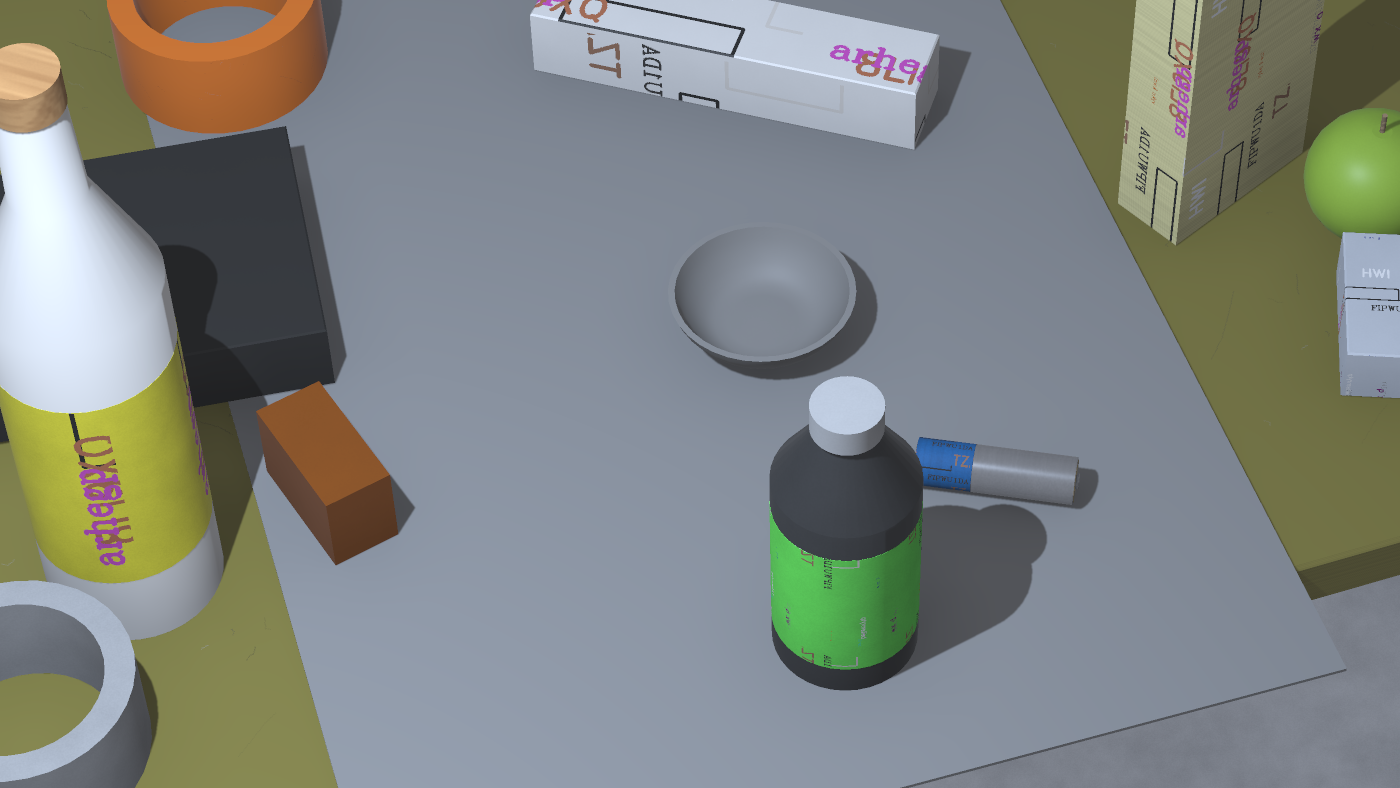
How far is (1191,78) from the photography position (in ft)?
5.24

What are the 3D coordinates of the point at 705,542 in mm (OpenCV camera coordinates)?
(2, 64, 1569)

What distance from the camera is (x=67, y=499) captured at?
1474 millimetres

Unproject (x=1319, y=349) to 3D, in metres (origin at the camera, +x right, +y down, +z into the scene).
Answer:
(0.279, -0.020, 1.634)

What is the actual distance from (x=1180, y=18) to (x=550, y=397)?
0.33 meters

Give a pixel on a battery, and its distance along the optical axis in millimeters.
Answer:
(998, 470), 1567 millimeters

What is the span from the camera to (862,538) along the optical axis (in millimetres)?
1439

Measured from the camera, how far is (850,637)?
58.57 inches

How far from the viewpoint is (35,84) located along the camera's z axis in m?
1.33

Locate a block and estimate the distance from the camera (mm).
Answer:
[327,472], 1546 mm

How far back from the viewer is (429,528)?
5.176ft

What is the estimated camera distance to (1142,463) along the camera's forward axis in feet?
5.22

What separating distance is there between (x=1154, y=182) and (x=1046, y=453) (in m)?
0.16

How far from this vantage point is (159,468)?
147.4cm

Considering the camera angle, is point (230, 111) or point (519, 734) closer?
point (519, 734)

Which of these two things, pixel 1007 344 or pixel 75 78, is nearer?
pixel 1007 344

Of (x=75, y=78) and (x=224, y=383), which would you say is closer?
(x=224, y=383)

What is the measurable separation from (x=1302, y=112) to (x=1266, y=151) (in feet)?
0.08

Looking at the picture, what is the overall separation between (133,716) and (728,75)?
1.465 feet
